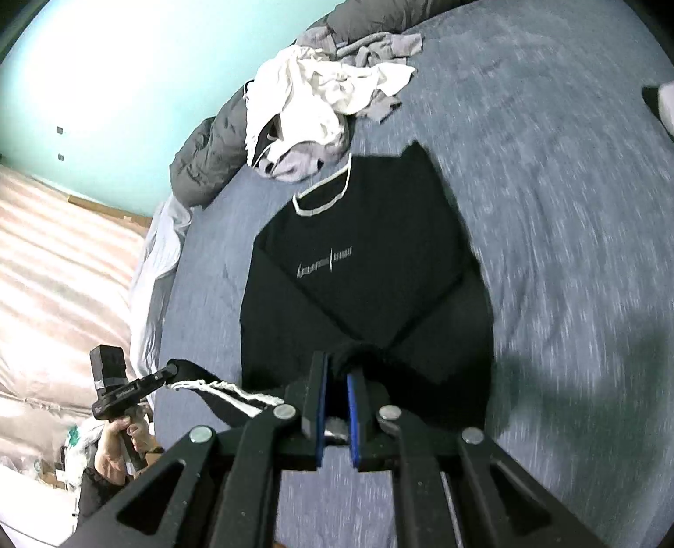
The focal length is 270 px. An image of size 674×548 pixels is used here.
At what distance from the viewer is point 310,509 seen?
26.5 centimetres

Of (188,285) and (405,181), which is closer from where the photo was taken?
(405,181)

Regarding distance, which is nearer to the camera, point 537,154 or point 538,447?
point 538,447

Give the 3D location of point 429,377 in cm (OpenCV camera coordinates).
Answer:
(9.3, 10.3, 24.6)

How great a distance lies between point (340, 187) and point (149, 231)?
5.434ft

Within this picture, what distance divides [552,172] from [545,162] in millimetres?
16

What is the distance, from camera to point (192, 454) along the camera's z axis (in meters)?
0.053

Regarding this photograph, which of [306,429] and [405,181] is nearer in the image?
[306,429]

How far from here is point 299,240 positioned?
0.468 m

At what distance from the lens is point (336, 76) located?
50.3cm

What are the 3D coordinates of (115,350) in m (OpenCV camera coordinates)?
(-0.381, 0.122, 0.335)

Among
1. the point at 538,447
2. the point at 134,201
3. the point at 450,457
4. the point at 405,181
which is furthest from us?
the point at 134,201

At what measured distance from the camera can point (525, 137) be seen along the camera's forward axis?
238mm

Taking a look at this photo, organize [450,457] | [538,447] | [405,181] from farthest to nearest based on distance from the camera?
1. [405,181]
2. [538,447]
3. [450,457]

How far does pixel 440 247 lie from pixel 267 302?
0.321m

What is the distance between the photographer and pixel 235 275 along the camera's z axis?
638 mm

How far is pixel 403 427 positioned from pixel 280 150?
620 millimetres

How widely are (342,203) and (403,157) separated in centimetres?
13.1

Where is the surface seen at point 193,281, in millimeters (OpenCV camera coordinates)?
(-526, 21, 893)

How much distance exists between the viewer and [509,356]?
20.1cm

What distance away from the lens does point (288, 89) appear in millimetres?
489

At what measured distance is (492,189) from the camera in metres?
0.260

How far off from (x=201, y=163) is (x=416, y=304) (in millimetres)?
1024
